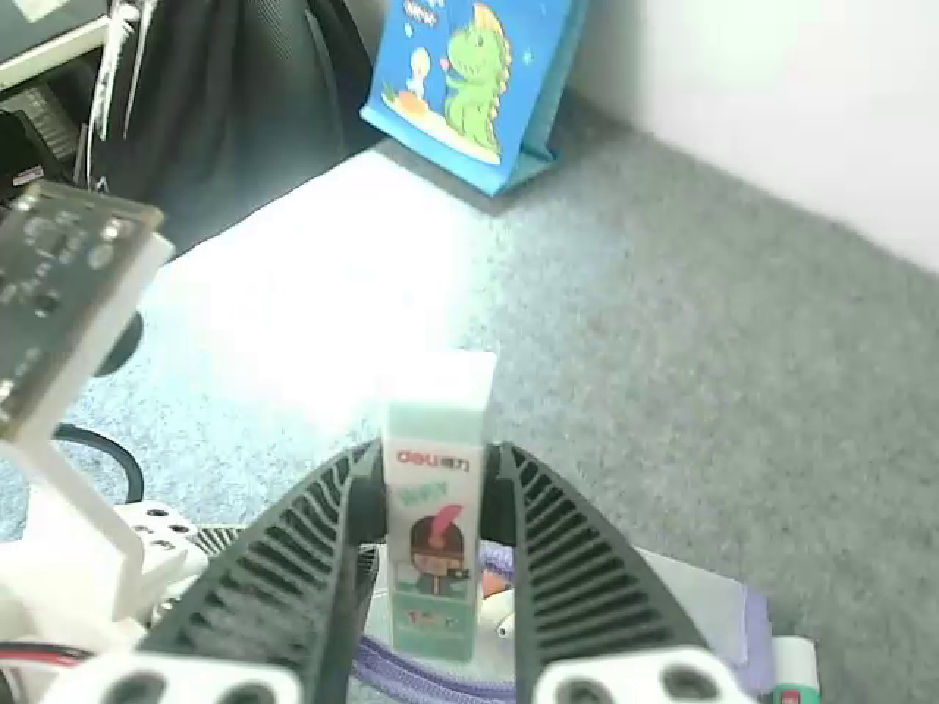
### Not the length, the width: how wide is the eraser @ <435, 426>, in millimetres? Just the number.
17

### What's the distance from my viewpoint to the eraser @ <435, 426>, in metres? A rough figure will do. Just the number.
0.12

